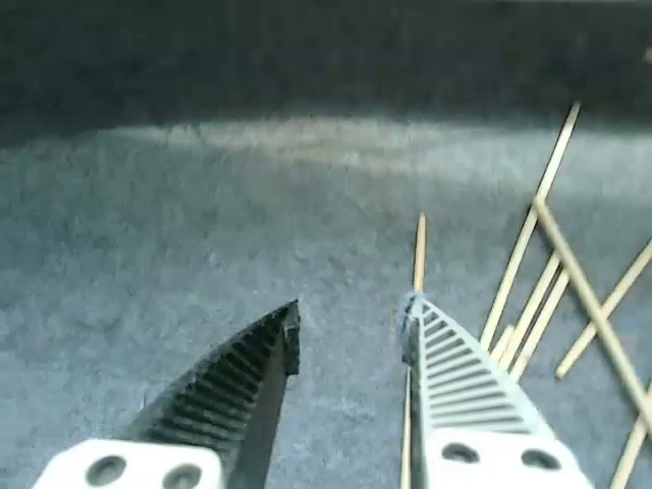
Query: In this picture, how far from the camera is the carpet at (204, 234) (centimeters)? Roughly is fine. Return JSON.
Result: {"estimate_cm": 31}
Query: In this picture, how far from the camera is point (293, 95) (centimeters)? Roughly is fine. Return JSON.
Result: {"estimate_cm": 33}
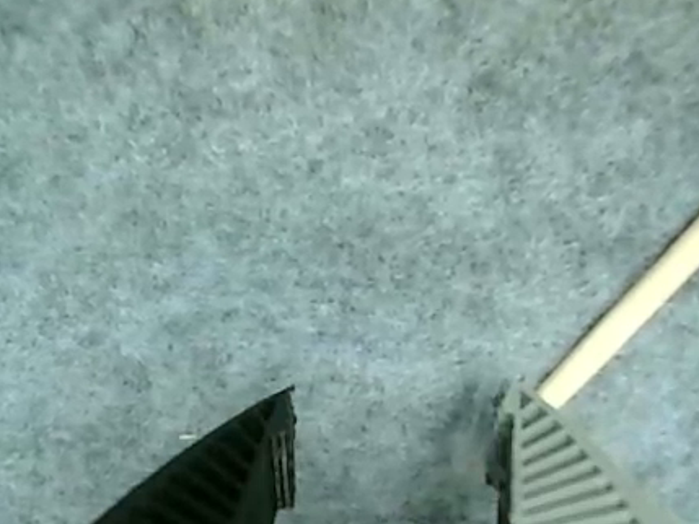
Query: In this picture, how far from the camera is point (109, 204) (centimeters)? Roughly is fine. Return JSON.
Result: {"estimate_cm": 12}
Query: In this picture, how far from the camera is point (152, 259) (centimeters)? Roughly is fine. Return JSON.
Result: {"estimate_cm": 12}
